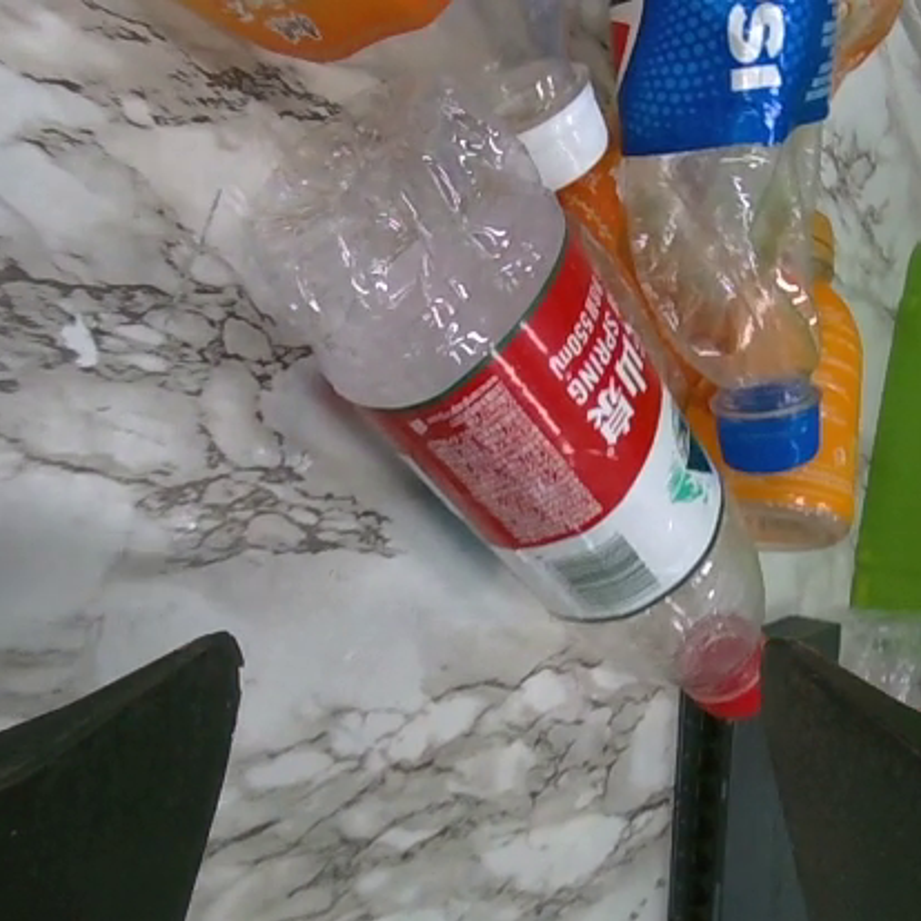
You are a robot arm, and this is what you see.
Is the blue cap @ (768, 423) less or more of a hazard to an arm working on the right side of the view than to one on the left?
more
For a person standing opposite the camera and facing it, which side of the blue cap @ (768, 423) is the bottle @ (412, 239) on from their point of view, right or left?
right
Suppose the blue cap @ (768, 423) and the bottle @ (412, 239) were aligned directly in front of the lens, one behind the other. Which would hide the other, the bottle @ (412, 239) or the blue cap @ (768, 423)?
the bottle
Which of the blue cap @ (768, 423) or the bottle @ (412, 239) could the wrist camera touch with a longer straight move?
the blue cap
